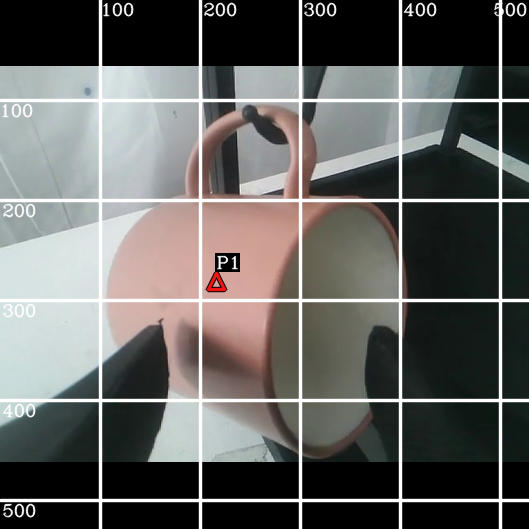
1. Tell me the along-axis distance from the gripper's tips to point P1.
0.8 cm
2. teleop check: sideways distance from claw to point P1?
Left by 1.6 cm
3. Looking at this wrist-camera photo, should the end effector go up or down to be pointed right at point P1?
Up
